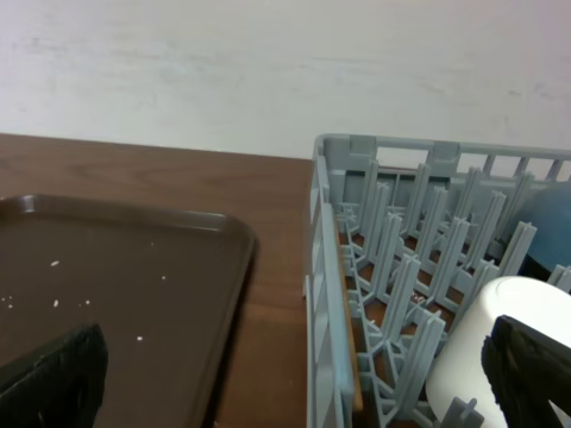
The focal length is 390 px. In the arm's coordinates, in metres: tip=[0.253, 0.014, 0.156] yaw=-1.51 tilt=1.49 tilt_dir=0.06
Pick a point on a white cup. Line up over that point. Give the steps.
White cup: pixel (521, 297)
Going straight down, the gripper lands: below the image
Gap right in the image ≈ 0.127 m
Gap up in the image ≈ 0.092 m
Image right, in the arm's axes = (cos(yaw), sin(yaw)) = (cos(-1.51), sin(-1.51)) = (0.061, -0.998)
Image up, in the arm's axes = (-sin(yaw), cos(yaw)) = (0.998, 0.061)
Move = gap right * image right + gap up * image up = 0.127 * (0.061, -0.998) + 0.092 * (0.998, 0.061) = (0.100, -0.121) m
Goal = tip + move = (0.253, 0.014) + (0.100, -0.121) = (0.353, -0.107) m
Distance to move = sqrt(0.100^2 + (-0.121)^2) = 0.157 m
Lined up before the move (within 0.02 m)? 0.157 >= 0.02, so no
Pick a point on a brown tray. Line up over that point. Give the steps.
Brown tray: pixel (154, 262)
Going straight down, the gripper lands: below the image
Gap right in the image ≈ -0.127 m
Gap up in the image ≈ 0.235 m
Image right, in the arm's axes = (cos(yaw), sin(yaw)) = (cos(-1.51), sin(-1.51)) = (0.061, -0.998)
Image up, in the arm's axes = (-sin(yaw), cos(yaw)) = (0.998, 0.061)
Move = gap right * image right + gap up * image up = -0.127 * (0.061, -0.998) + 0.235 * (0.998, 0.061) = (0.227, 0.141) m
Goal = tip + move = (0.253, 0.014) + (0.227, 0.141) = (0.480, 0.155) m
Distance to move = sqrt(0.227^2 + 0.141^2) = 0.267 m
Lined up before the move (within 0.02 m)? 0.267 >= 0.02, so no
